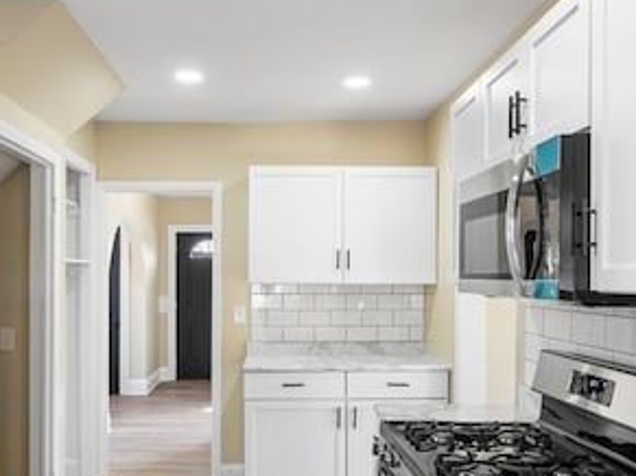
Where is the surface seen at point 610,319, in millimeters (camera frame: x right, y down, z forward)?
(893, 253, 2355)

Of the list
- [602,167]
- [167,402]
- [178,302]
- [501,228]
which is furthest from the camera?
[178,302]

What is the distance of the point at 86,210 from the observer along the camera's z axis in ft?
15.6

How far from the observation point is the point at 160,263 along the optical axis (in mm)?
9436

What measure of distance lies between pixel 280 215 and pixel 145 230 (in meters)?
4.62

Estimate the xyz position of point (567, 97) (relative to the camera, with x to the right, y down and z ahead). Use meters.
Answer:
(0.60, -0.34, 1.90)

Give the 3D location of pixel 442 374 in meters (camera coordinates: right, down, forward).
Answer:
(0.72, 0.79, 4.39)

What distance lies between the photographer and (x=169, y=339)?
9.50 meters

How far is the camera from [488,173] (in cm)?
230

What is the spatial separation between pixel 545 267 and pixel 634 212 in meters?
0.33

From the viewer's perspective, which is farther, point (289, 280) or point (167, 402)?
point (167, 402)

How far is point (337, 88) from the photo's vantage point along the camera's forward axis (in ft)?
13.7

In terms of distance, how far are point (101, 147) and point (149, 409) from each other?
3.42m

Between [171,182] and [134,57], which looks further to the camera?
[171,182]

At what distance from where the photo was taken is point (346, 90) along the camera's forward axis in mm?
4234

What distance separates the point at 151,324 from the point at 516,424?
280 inches

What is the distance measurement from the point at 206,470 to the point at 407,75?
3.07 m

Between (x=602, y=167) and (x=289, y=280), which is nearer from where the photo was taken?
(x=602, y=167)

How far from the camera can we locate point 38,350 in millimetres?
3757

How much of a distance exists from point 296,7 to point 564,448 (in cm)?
186

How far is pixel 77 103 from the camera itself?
12.5 ft

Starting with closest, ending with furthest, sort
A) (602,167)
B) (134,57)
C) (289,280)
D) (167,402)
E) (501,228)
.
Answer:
(602,167) < (501,228) < (134,57) < (289,280) < (167,402)

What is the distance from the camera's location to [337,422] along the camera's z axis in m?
4.34
